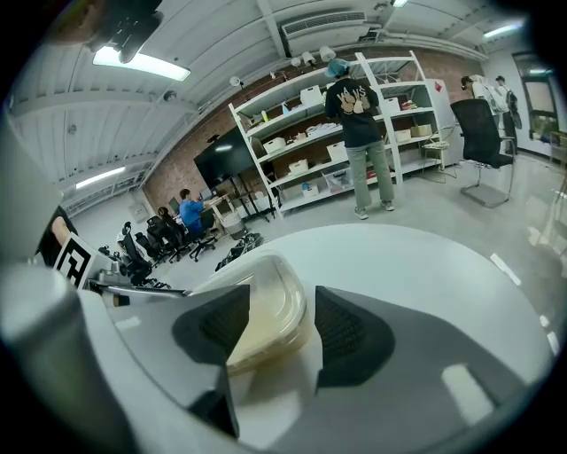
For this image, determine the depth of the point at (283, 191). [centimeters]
About 270.3 cm.
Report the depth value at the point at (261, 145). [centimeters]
232.1 cm.
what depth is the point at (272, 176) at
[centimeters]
Its depth is about 245.8 cm.
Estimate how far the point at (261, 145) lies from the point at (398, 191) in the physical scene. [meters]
Somewhere around 2.374 m.
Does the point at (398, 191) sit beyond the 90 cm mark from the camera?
Yep.
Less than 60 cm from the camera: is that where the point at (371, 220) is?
Nope.
